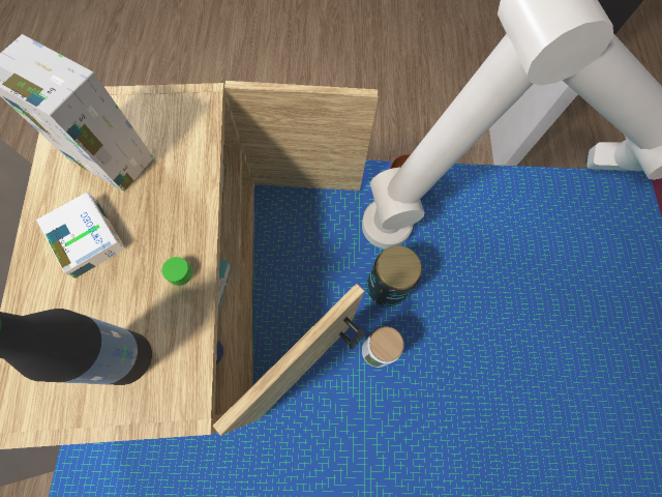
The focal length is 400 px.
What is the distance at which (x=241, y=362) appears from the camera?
73.8cm

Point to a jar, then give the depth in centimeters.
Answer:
[383,347], 64.7 centimeters

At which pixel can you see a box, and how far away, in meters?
[71,111], 0.407 meters

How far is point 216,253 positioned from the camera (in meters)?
0.511

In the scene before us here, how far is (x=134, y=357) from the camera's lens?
0.423 m

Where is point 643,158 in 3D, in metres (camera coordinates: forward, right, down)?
(0.543, 0.425, -0.122)

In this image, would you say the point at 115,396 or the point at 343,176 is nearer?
the point at 115,396

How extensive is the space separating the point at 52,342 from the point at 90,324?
44 mm

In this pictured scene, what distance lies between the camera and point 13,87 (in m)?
0.398

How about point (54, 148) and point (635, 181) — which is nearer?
point (54, 148)

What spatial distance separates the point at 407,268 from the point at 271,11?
208.9cm

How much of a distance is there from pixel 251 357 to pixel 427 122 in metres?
1.621

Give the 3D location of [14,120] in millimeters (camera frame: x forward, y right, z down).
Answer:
(1930, -1524, -616)

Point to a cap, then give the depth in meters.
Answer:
(177, 271), 0.480 meters

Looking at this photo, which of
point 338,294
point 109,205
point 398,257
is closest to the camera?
point 109,205

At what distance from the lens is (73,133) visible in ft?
1.385

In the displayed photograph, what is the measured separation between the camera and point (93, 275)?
0.496 m

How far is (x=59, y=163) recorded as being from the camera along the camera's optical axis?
54.9 cm

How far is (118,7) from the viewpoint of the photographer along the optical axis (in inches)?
86.43

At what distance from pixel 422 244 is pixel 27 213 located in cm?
67.2
